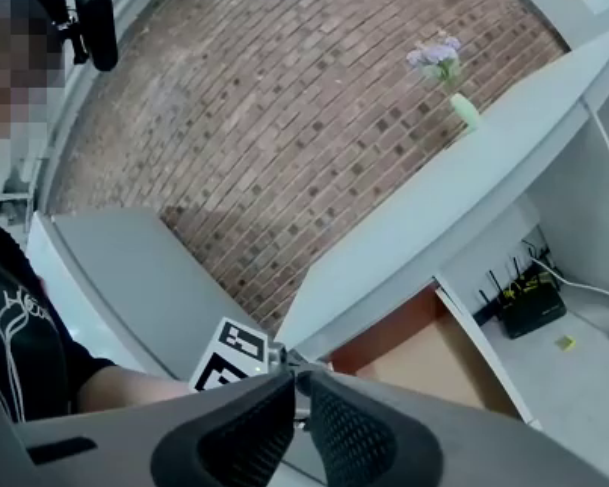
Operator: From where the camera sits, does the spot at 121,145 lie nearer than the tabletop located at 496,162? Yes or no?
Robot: No
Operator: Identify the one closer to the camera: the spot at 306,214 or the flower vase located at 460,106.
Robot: The closer one is the flower vase located at 460,106.
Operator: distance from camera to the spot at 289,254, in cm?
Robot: Approximately 108.3 cm.
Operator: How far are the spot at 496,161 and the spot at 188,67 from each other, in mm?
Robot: It's about 1372 mm.
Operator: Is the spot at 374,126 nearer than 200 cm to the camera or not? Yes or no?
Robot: Yes
